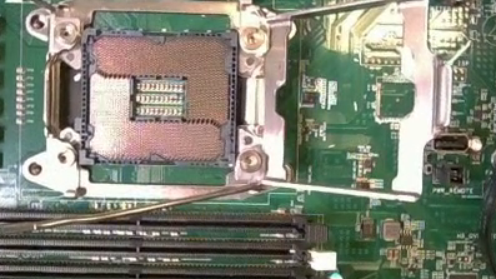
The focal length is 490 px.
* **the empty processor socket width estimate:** 0.058 m
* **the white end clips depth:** 0.174 m
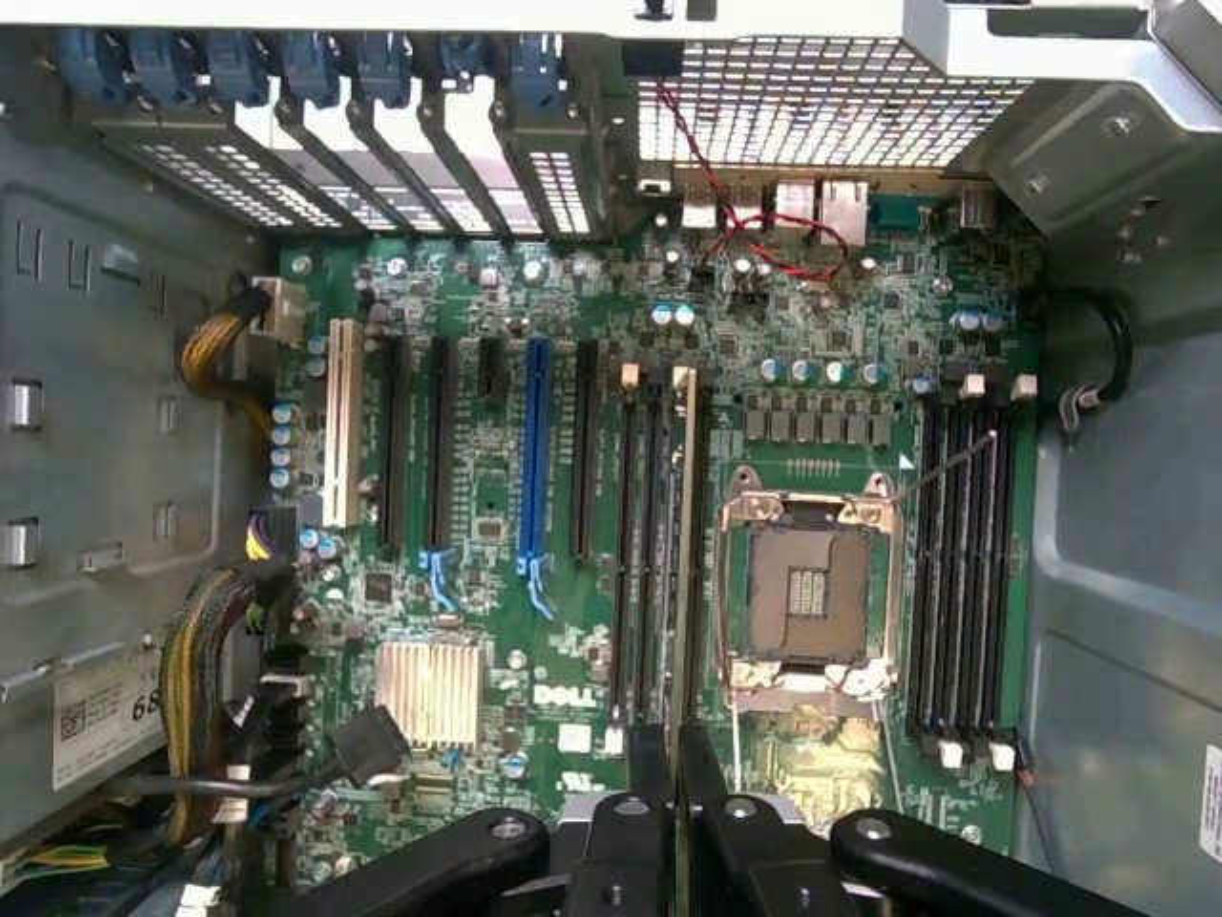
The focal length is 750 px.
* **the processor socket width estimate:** 0.077 m
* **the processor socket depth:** 0.315 m
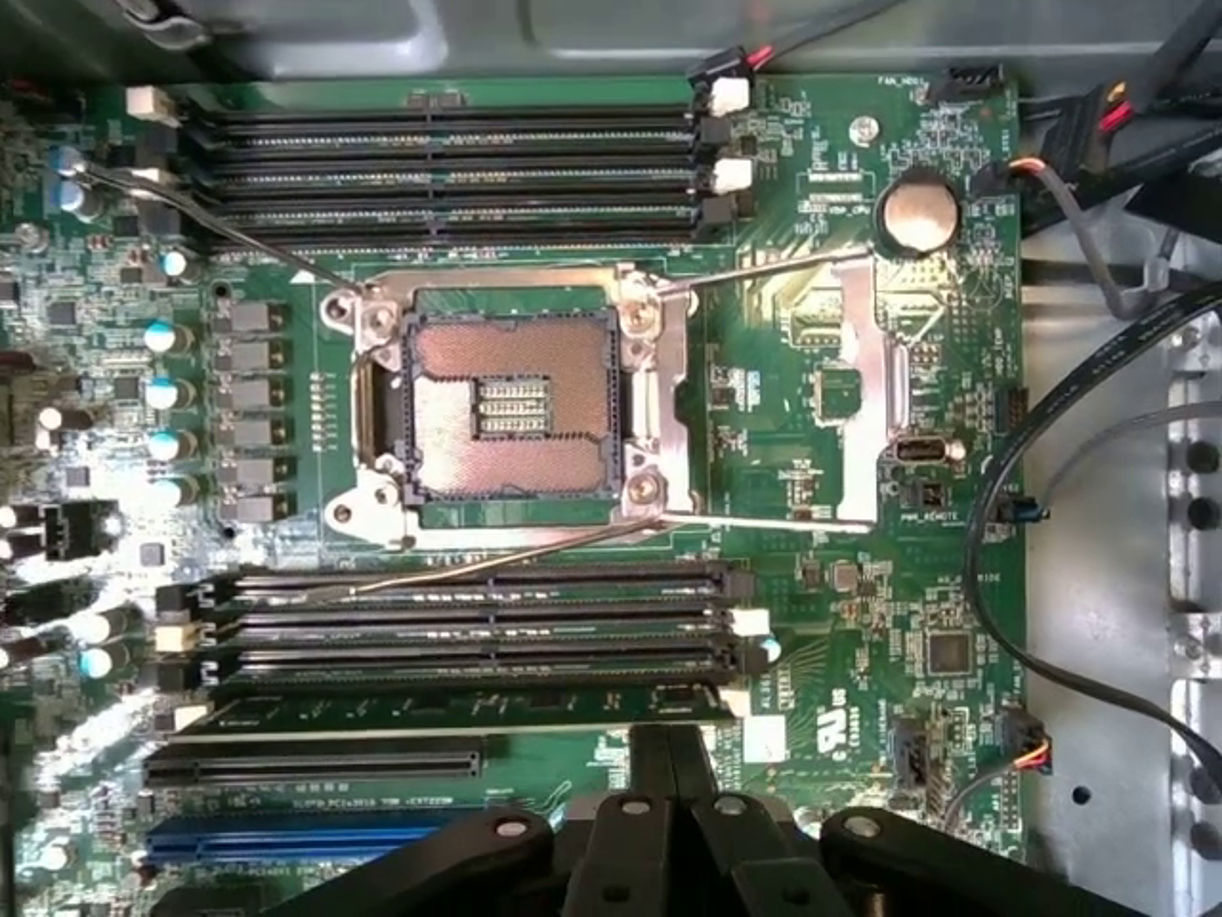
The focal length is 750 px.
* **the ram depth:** 0.190 m
